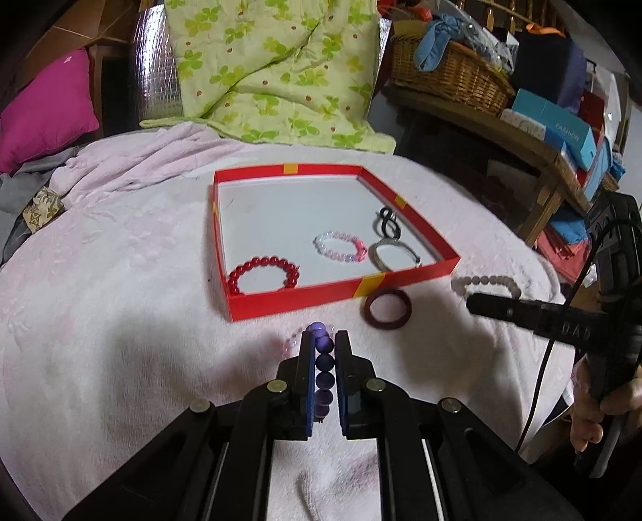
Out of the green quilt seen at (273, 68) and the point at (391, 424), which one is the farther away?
the green quilt seen at (273, 68)
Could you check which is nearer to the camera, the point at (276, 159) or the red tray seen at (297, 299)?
the red tray seen at (297, 299)
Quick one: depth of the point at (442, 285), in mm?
~268 millimetres
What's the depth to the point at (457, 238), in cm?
~37.0 centimetres
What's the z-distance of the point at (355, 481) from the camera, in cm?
~11.9 centimetres
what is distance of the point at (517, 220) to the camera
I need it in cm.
~66.1 centimetres
